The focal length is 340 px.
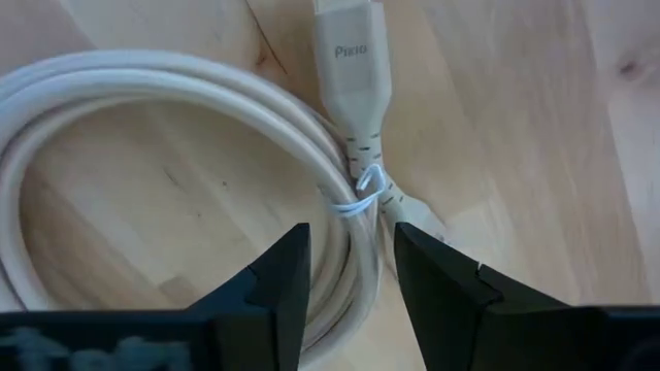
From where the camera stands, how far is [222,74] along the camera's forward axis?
0.088 meters

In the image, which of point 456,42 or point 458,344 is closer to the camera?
point 458,344

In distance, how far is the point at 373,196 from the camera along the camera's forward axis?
3.80 inches

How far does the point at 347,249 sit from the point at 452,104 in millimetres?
59

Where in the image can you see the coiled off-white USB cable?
[155,134]

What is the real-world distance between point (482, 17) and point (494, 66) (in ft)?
0.051

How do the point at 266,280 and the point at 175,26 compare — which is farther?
the point at 175,26

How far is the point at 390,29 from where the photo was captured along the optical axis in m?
0.100

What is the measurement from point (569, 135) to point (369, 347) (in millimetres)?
116

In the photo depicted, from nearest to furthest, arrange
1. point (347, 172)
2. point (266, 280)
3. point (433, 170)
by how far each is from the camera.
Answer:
point (266, 280) < point (347, 172) < point (433, 170)

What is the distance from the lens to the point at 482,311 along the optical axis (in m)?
0.063

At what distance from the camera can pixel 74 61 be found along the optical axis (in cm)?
8.9

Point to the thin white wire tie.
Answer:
(352, 207)

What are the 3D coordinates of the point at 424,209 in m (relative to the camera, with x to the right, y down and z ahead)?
(0.033, 0.009, 0.116)

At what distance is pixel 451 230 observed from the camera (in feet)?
0.419

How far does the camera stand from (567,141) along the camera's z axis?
0.116 meters

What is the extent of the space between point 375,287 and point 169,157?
8.0cm

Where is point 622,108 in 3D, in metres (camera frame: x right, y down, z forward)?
(0.099, -0.025, 0.112)

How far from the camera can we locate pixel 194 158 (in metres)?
0.113
